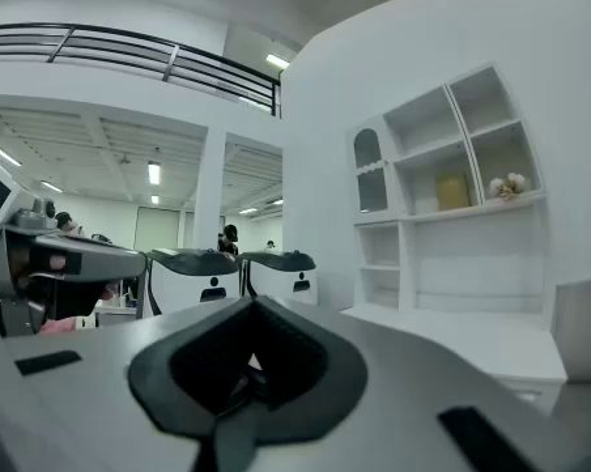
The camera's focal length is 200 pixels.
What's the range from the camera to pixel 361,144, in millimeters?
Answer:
Roughly 1177 millimeters.
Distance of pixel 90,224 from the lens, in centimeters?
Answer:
The depth is 375 centimeters.
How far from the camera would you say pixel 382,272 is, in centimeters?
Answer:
I'd say 133 centimeters.
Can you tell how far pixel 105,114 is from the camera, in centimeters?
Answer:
113 centimeters from the camera.
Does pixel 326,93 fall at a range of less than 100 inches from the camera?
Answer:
yes
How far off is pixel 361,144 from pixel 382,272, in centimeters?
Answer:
Around 84 centimeters.
